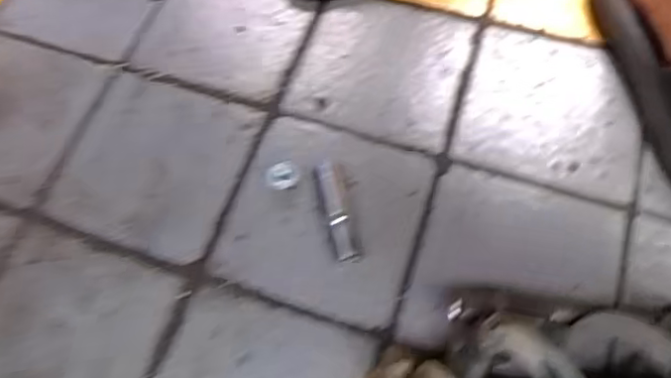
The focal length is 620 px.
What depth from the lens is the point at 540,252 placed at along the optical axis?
0.486 metres

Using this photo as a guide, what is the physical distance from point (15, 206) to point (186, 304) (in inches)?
7.05

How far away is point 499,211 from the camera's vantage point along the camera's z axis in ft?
1.634

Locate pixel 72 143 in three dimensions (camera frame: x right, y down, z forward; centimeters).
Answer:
(-23.2, -4.1, 54.9)

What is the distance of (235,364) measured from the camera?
467mm

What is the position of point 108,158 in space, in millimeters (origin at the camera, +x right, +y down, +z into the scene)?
(-197, -27, 539)

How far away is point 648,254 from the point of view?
0.483 m

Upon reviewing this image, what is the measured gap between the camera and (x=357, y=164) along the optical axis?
0.519 meters

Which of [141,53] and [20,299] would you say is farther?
[141,53]

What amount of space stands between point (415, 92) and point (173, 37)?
233mm

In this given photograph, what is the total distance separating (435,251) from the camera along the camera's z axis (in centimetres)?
48.9

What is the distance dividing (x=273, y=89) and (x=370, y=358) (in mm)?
246

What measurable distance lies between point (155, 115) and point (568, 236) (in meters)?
0.362

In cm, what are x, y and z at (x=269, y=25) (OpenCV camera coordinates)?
(-6.4, -15.7, 58.5)

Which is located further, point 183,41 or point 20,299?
point 183,41

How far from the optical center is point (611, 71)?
546mm

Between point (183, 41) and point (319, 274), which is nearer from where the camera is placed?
point (319, 274)

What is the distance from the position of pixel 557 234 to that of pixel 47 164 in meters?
0.435

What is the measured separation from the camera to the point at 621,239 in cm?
48.9

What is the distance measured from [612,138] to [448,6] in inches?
7.65

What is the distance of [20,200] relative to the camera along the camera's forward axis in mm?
534
